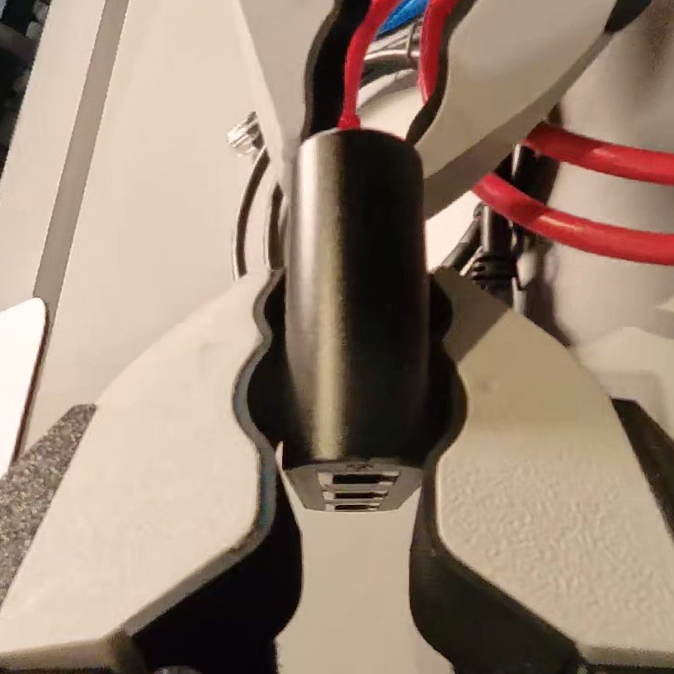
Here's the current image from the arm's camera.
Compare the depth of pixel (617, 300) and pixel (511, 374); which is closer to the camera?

The closer one is pixel (511, 374).

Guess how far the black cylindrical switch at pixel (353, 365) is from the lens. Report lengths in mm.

About 92 millimeters.

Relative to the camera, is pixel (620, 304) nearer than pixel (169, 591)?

nope

